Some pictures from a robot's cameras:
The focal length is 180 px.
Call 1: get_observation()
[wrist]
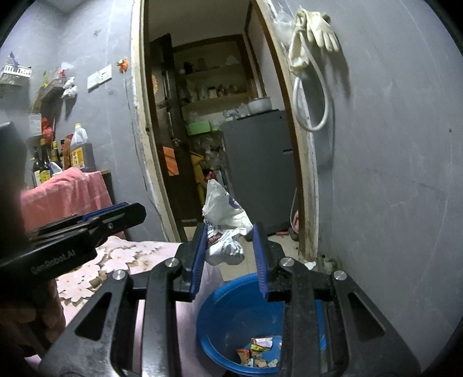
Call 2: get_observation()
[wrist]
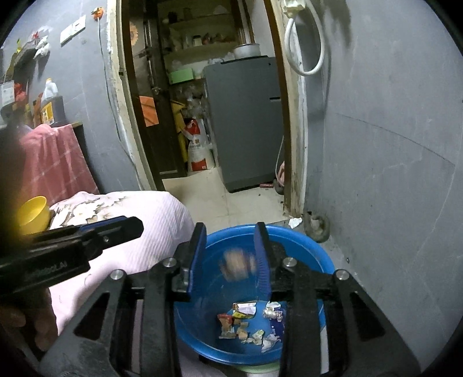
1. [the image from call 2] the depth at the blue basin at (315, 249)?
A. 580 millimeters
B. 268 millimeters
B
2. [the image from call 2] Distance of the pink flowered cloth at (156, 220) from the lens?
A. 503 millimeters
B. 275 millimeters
B
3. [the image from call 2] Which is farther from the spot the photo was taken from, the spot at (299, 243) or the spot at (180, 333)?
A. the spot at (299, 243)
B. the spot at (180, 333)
A
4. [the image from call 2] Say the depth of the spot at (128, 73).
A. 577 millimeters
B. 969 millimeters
A
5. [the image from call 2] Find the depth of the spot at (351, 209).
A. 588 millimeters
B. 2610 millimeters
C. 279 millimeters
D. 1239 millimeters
A
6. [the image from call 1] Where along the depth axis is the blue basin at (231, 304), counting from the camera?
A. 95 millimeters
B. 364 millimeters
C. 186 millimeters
B
